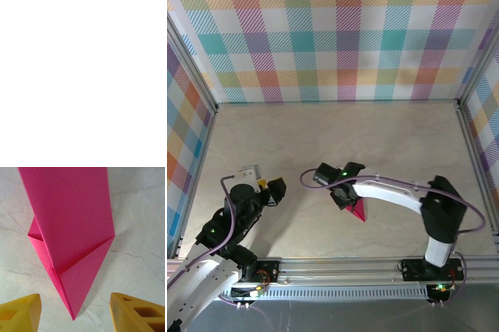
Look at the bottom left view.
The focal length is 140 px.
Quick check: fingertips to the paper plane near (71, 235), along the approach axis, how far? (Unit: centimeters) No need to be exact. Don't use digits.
Six centimetres.
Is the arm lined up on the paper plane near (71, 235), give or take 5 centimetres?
Yes.
